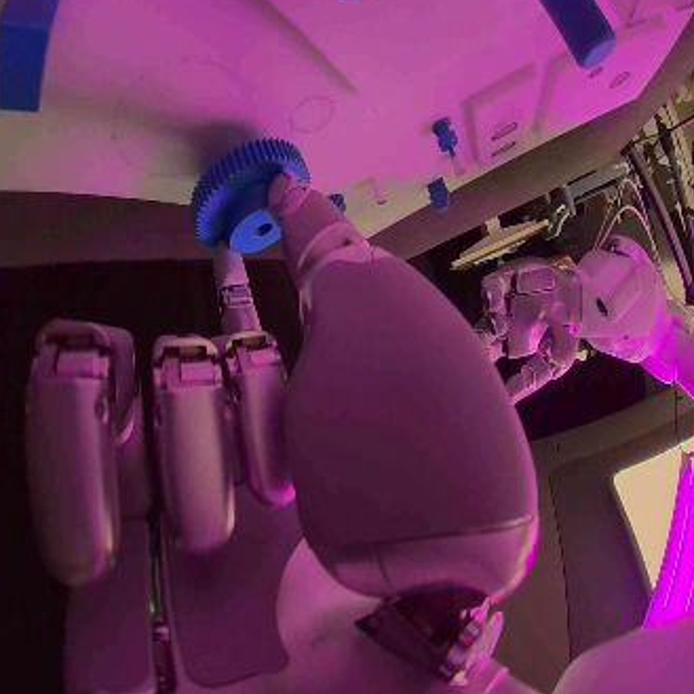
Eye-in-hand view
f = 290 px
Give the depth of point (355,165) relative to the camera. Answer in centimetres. roughly 18.4 centimetres
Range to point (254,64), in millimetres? roughly 80 millimetres
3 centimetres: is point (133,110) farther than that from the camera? yes
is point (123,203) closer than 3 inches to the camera no
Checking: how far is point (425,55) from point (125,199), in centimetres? roughly 16.3 centimetres
